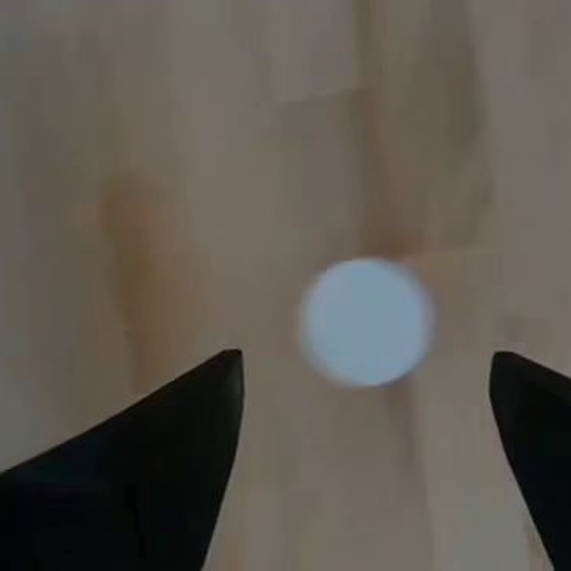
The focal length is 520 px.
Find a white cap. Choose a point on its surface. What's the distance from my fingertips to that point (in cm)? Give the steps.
Where the fingertips would meet: at (377, 381), depth: about 11.0 cm
White cap: at (365, 322), depth: about 17.8 cm
Ahead = object depth - fingertip depth = 17.8 - 11.0 = 6.8 cm
Right of the fingertips: about 0.2 cm
Down from the fingertips: about -0.8 cm
Total distance = sqrt(ahead^2 + right^2 + down^2) = sqrt(6.8^2 + 0.2^2 + (-0.8)^2) = 6.8 cm
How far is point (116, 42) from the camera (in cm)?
24.7
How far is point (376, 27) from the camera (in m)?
0.236
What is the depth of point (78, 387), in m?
0.260
